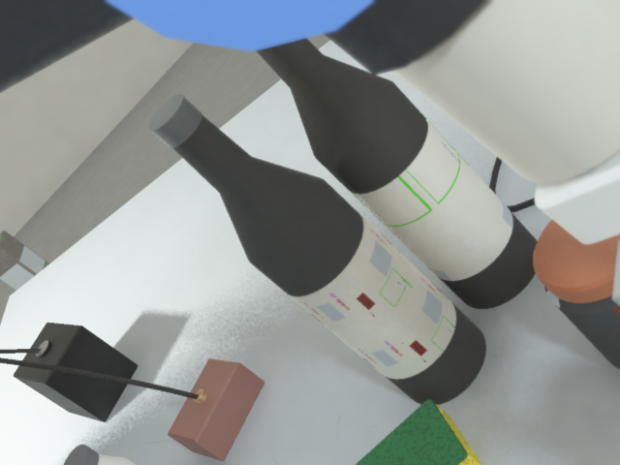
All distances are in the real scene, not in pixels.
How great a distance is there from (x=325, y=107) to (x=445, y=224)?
12.6 cm

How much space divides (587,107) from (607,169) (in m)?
0.021

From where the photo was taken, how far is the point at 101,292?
124.6 cm

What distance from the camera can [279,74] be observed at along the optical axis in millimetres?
606

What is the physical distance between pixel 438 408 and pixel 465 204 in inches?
5.82

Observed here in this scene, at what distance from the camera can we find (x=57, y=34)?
0.231 meters

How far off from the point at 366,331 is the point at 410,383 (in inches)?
2.60

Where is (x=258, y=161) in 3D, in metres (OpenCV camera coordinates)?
(-0.034, -0.046, 0.590)

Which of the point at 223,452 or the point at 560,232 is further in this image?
the point at 223,452

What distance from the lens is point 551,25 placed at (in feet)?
0.747

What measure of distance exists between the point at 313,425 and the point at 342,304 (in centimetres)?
19.1

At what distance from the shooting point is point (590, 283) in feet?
1.730

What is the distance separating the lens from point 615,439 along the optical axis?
0.568 meters

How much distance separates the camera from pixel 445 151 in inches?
25.49

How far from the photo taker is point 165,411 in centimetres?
94.2

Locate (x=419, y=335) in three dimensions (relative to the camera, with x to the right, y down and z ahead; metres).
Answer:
(0.078, 0.073, 0.645)

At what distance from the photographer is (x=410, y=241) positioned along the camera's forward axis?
67.5 centimetres

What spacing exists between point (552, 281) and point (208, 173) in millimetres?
221

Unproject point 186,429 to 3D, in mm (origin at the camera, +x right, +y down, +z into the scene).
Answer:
(-113, 180, 822)
